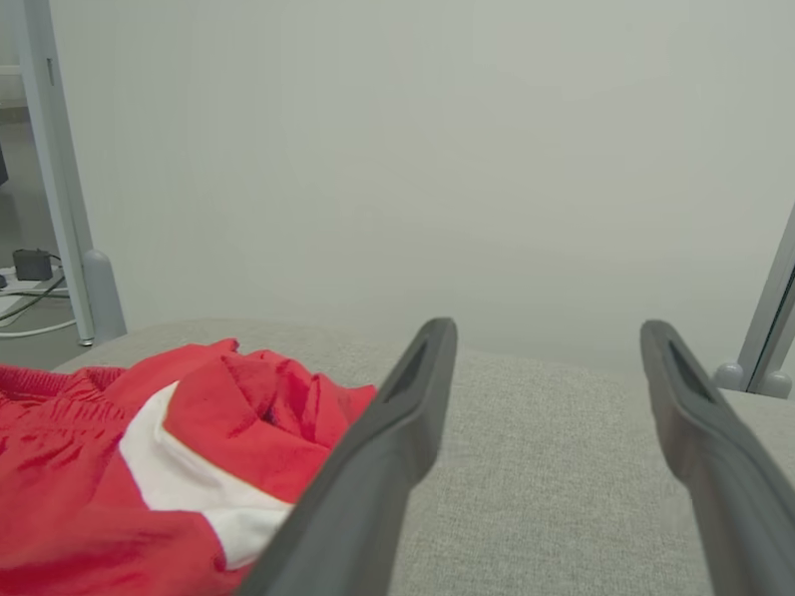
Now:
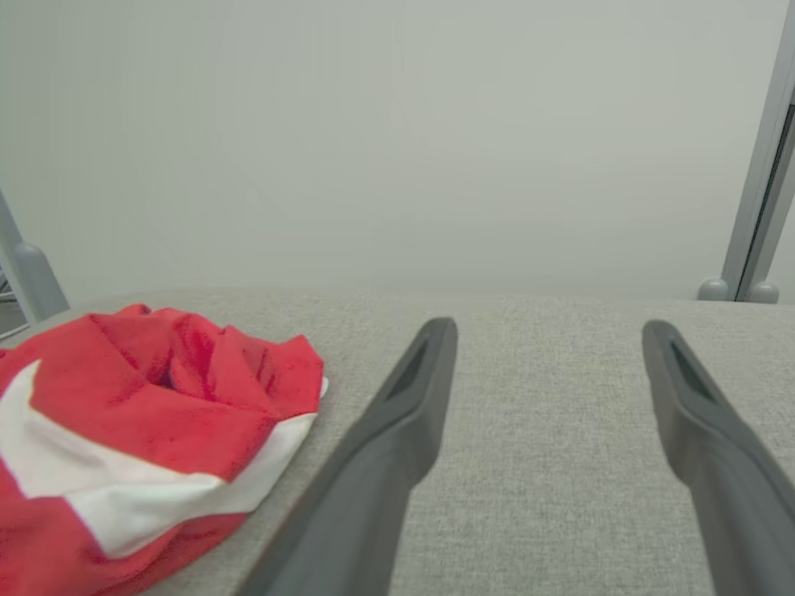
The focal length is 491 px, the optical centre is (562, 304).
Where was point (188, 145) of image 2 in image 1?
[264, 184]
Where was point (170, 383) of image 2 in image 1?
[272, 420]
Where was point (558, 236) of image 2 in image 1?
[587, 305]
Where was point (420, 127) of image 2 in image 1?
[476, 194]
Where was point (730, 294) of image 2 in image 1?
[744, 382]
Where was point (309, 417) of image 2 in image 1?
hidden
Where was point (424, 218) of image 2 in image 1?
[466, 274]
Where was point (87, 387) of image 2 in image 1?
[213, 418]
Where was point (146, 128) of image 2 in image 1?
[230, 164]
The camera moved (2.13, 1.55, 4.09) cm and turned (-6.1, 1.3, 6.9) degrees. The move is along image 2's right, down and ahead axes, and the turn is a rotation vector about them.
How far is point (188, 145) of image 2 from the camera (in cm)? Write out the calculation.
In image 1: (264, 184)
Lens distortion: too large to triangulate
Estimated depth ≈ 59.0 cm
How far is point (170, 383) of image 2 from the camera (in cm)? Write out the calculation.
In image 1: (272, 420)
Lens distortion: too large to triangulate
Estimated depth ≈ 20.0 cm
